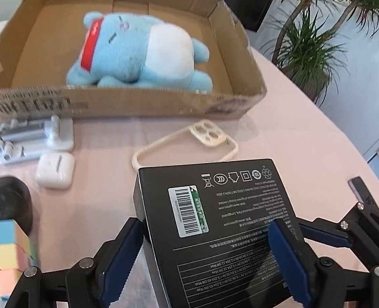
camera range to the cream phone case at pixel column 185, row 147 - 275 millimeters.
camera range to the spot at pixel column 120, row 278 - 78 millimeters.
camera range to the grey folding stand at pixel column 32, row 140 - 175 millimeters.
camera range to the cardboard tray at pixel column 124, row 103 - 216 millimeters.
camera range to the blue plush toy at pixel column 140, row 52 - 219 millimeters.
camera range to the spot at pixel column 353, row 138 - 1277 millimeters.
